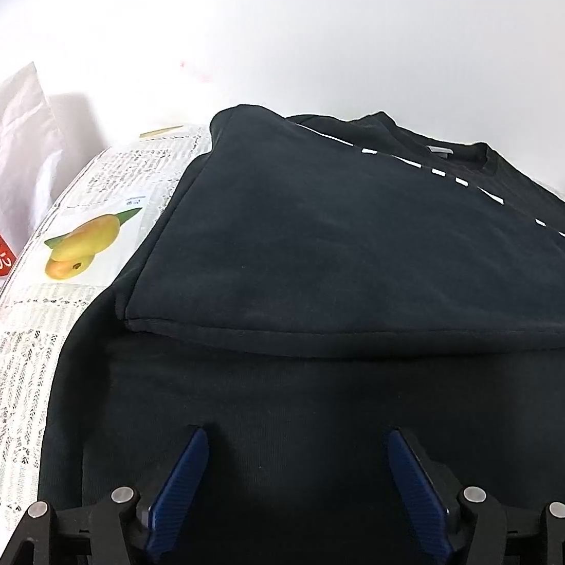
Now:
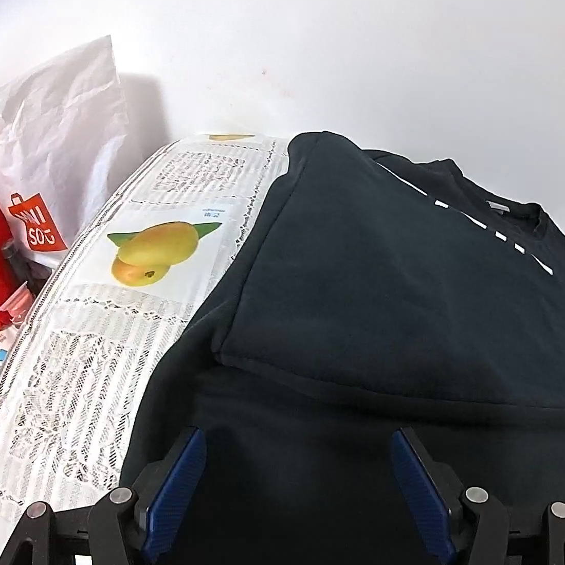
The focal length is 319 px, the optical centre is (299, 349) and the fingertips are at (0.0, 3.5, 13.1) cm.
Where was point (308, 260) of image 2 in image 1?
[211, 220]
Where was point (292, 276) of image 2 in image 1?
[195, 236]
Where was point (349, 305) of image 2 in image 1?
[255, 253]
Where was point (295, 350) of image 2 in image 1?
[196, 303]
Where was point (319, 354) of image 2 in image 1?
[223, 304]
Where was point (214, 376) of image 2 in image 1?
[126, 342]
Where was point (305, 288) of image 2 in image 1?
[209, 245]
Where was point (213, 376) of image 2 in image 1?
[125, 343]
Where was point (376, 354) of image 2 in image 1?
[287, 295]
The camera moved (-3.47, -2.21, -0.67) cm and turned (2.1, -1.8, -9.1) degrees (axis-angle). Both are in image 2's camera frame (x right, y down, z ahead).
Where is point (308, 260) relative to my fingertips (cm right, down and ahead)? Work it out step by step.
Same point in image 1: (211, 220)
Lens distortion: too large to triangulate
Depth by eye ≈ 16.5 cm
Right of the camera = (x − centre x) × depth / focal length = (308 − 299) × 16.5 / 319 = 0.5 cm
Down from the camera = (y − centre y) × depth / focal length = (260 − 349) × 16.5 / 319 = -4.6 cm
From the fingertips = (right, down, depth) − fingertips = (0.5, -4.6, 16.5) − (0.0, 3.5, 13.1) = (0.5, -8.1, 3.4) cm
If I closed now, would that point be between the fingertips? no
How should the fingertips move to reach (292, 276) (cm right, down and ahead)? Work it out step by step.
Same point in image 1: (195, 236)
Lens distortion: too large to triangulate
Depth by eye ≈ 15.7 cm
Right of the camera = (x − centre x) × depth / focal length = (292 − 299) × 15.7 / 319 = -0.3 cm
Down from the camera = (y − centre y) × depth / focal length = (276 − 349) × 15.7 / 319 = -3.6 cm
From the fingertips = (right, down, depth) − fingertips = (-0.3, -3.6, 15.7) − (0.0, 3.5, 13.1) = (-0.3, -7.1, 2.6) cm
If I closed now, would that point be between the fingertips? no
